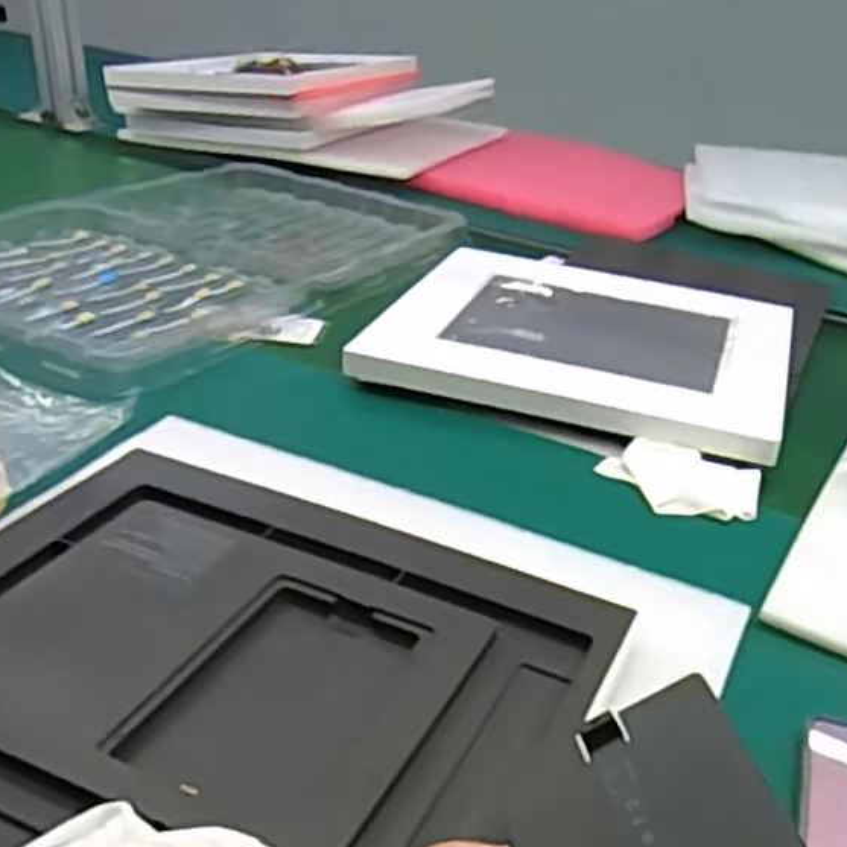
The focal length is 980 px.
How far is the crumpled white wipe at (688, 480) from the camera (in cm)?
62.1
